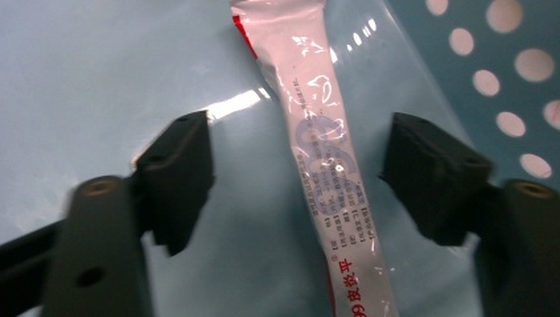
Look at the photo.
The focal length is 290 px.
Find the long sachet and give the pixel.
<324, 165>
